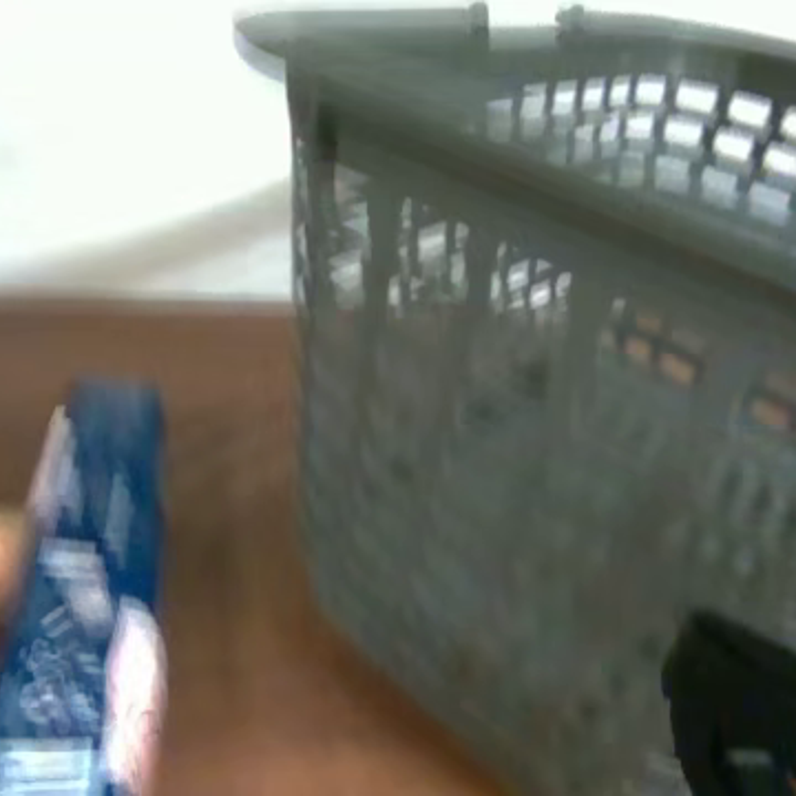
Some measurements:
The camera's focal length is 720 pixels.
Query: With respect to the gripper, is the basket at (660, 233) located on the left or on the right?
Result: right
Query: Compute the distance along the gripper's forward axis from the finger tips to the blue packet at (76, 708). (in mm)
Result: 106
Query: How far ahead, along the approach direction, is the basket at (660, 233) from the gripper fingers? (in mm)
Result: 89
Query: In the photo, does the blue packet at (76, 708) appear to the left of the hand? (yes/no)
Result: yes
